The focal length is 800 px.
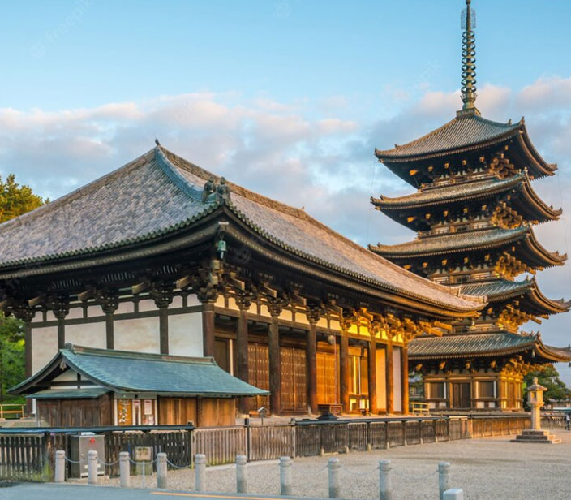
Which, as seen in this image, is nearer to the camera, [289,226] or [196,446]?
[196,446]

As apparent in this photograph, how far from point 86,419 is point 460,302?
2466 cm

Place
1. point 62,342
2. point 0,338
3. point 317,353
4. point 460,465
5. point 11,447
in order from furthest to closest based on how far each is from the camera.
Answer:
point 0,338 > point 317,353 > point 62,342 > point 460,465 > point 11,447

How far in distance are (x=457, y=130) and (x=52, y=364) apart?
42281 mm

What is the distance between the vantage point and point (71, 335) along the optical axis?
89.5 ft

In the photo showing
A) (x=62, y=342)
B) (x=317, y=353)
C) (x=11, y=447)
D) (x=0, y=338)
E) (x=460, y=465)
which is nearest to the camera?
(x=11, y=447)

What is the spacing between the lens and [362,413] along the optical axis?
1350 inches

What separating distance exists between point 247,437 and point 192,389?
200 centimetres

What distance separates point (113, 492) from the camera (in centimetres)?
1538

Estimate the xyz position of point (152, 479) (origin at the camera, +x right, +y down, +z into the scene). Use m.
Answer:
(-2.94, 5.08, 17.79)

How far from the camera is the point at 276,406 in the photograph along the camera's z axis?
27.4m

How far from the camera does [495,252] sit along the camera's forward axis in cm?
5047

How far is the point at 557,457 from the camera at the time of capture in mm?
25798

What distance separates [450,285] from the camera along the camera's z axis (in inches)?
2057

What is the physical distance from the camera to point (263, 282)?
26.4 m

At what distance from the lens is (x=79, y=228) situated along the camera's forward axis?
27.6m

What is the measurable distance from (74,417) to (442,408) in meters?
34.8

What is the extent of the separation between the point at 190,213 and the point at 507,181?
98.0ft

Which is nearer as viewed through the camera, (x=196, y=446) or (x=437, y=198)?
(x=196, y=446)

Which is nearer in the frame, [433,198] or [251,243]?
[251,243]

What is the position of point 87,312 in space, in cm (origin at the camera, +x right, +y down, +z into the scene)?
(-669, 209, 2708)

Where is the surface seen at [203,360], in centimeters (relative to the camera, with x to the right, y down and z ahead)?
(-240, 327, 2367)

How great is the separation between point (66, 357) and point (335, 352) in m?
16.0
